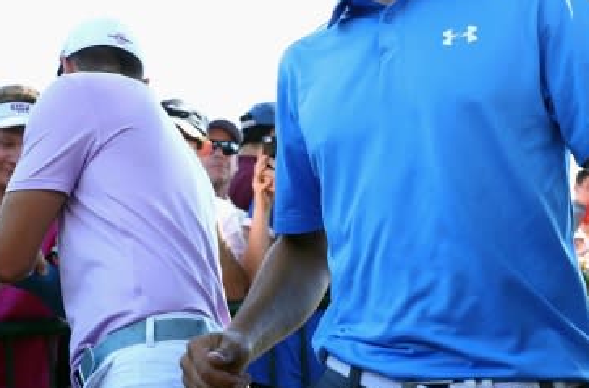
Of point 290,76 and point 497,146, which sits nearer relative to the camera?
point 497,146

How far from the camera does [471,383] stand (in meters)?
2.54

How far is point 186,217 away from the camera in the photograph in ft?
11.5

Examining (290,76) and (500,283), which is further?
(290,76)

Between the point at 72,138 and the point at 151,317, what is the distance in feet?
1.61

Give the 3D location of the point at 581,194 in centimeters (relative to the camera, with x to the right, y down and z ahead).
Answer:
(194, 1, 924)

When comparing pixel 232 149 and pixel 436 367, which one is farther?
pixel 232 149

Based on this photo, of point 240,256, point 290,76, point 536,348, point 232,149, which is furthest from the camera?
point 232,149

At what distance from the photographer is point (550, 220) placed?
2612mm

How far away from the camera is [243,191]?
6.99 m

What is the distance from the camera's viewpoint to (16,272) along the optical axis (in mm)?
3468

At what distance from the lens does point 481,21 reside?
271cm

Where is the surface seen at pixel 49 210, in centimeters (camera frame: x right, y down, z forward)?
(-59, 4, 341)

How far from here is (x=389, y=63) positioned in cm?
280

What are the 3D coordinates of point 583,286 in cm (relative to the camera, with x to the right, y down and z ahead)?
(57, 19, 272)

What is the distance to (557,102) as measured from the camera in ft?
8.56

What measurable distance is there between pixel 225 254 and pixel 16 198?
82.8 inches

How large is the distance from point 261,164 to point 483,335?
8.95 ft

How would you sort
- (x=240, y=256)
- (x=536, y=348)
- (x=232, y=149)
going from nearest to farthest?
1. (x=536, y=348)
2. (x=240, y=256)
3. (x=232, y=149)

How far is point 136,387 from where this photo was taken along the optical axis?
321 cm

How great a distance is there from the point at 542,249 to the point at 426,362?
31 centimetres

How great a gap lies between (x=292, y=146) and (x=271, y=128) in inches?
122

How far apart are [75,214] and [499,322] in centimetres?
130
